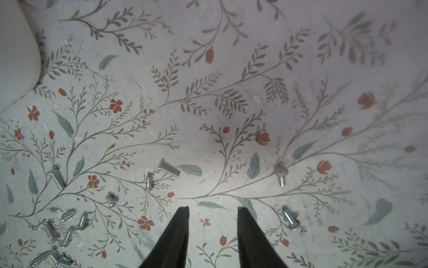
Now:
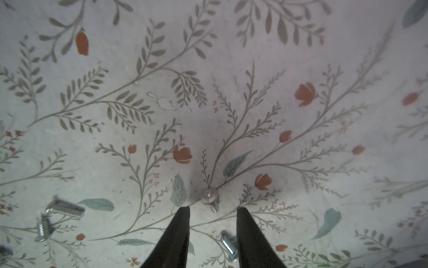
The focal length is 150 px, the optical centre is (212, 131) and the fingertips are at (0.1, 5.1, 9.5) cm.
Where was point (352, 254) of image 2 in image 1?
[401, 246]
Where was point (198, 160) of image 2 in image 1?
[274, 143]
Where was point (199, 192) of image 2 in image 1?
[270, 169]
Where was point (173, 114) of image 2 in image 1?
[261, 107]
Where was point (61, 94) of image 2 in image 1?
[187, 87]
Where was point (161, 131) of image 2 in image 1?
[250, 119]
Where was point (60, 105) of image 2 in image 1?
[184, 94]
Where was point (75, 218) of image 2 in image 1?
[172, 178]
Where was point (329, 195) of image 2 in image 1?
[381, 186]
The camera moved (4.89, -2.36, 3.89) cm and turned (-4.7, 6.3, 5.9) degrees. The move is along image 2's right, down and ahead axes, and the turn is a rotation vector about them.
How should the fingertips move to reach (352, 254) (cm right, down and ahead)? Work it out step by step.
Match in image 1: (401, 246)
Lens distortion: small
Without the rotation = (401, 246) rotated by (4.7, -6.3, -5.9) degrees = (364, 200)
Shift in y = 200 - 254 = -54 px
Pixels from centre = 200 - 131 = 69 px
Depth = (focal length * move down - pixels from centre * move ahead) / shift = (150 * (-2.36) - 69 * 3.89) / (-54) = (-354 - 268.41) / (-54) = -622.41 / (-54) = 11.5 cm
Right of the camera: about 10.8 cm
Down from the camera: about 8.8 cm
Offset = (right, down, depth) - fingertips = (10.8, 8.8, 11.5) - (0.1, 5.1, 9.5) = (10.7, 3.7, 2.0) cm
Between the fingers? no
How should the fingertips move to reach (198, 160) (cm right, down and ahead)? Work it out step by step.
Match in image 1: (274, 143)
Lens distortion: small
Without the rotation = (274, 143) rotated by (4.7, -6.3, -5.9) degrees = (256, 125)
Shift in x = 256 - 198 = 58 px
Pixels from centre = 256 - 212 = 44 px
Depth = (focal length * move right - pixels from centre * move ahead) / shift = (150 * 4.89 - 44 * 3.89) / 58 = (733.5 - 171.16) / 58 = 562.34 / 58 = 9.7 cm
Right of the camera = (x - centre x) * depth / focal length = (198 - 212) * 9.7 / 150 = -0.9 cm
Down from the camera = (y - centre y) * depth / focal length = (160 - 131) * 9.7 / 150 = 1.9 cm
Offset = (right, down, depth) - fingertips = (-0.9, 1.9, 9.7) - (0.1, 5.1, 9.5) = (-1.0, -3.2, 0.2) cm
Between the fingers? no
